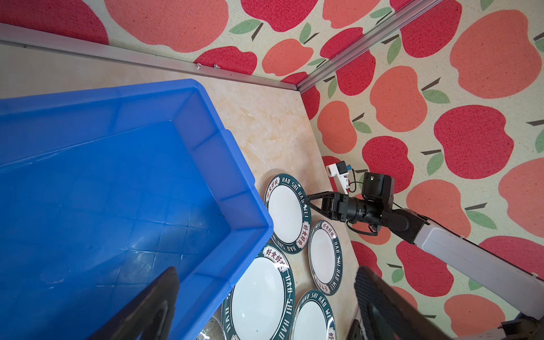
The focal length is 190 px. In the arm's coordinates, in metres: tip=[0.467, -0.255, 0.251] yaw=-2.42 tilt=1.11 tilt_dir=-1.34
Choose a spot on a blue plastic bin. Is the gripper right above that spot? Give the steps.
Blue plastic bin: pixel (129, 195)
Where the gripper would land: (142, 269)
Gap right in the image ≈ -0.036 m
Gap up in the image ≈ 0.083 m
Image right, in the arm's axes = (cos(yaw), sin(yaw)) = (cos(-2.42), sin(-2.42)) = (-0.751, -0.661)
Image up, in the arm's axes = (-sin(yaw), cos(yaw)) = (0.661, -0.751)
Move = gap right · image right + gap up · image up = -0.036 · (-0.751, -0.661) + 0.083 · (0.661, -0.751) = (0.082, -0.039) m
Goal = tip + move = (0.467, -0.255) + (0.082, -0.039) = (0.549, -0.294) m
Length of the move = √(0.082² + (-0.039)²) = 0.091 m
Lined up (within 0.02 m)? 0.091 ≥ 0.02, so no
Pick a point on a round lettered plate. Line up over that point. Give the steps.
Round lettered plate: pixel (286, 204)
Where the gripper would land: (142, 269)
Gap right in the image ≈ 0.296 m
Gap up in the image ≈ 0.132 m
Image right, in the arm's axes = (cos(yaw), sin(yaw)) = (cos(-2.42), sin(-2.42)) = (-0.751, -0.661)
Image up, in the arm's axes = (-sin(yaw), cos(yaw)) = (0.661, -0.751)
Move = gap right · image right + gap up · image up = 0.296 · (-0.751, -0.661) + 0.132 · (0.661, -0.751) = (-0.135, -0.295) m
Goal = tip + move = (0.467, -0.255) + (-0.135, -0.295) = (0.332, -0.550) m
Length of the move = √((-0.135)² + (-0.295)²) = 0.324 m
Already lined up (within 0.02 m)? 0.324 ≥ 0.02, so no
